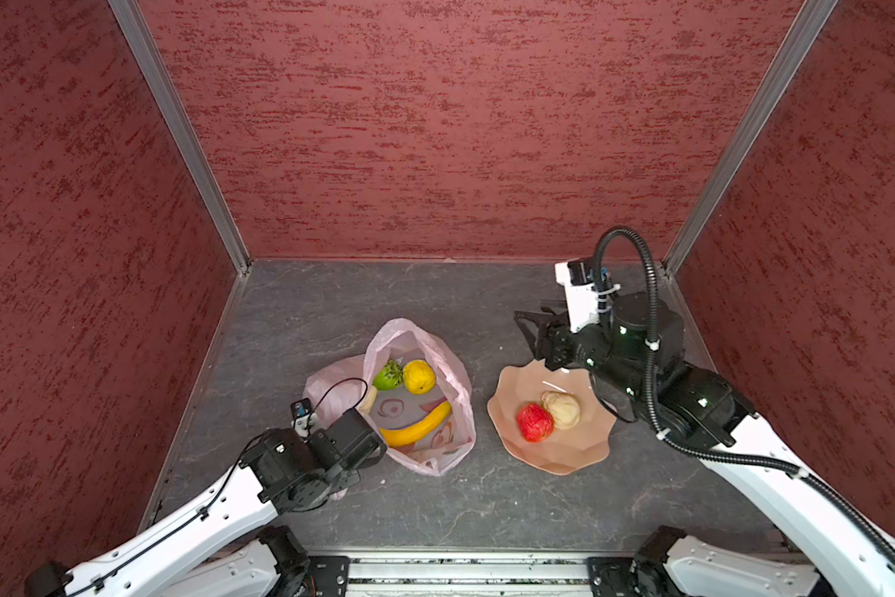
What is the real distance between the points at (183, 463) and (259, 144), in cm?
68.8
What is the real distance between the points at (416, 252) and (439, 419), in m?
0.507
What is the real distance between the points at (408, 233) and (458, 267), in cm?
16.6
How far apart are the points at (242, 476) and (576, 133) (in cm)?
89.6
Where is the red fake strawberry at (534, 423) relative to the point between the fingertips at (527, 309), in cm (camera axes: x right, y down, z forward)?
5.3, 22.3, 20.0
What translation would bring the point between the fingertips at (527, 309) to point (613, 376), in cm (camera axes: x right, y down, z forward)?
7.4, 7.9, -13.7
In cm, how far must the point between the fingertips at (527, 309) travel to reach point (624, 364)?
18.0
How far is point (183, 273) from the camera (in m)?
0.996
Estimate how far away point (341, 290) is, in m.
1.178
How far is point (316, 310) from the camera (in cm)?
113.3
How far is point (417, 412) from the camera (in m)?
0.960
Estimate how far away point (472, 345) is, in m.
1.072
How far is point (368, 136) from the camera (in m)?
0.978
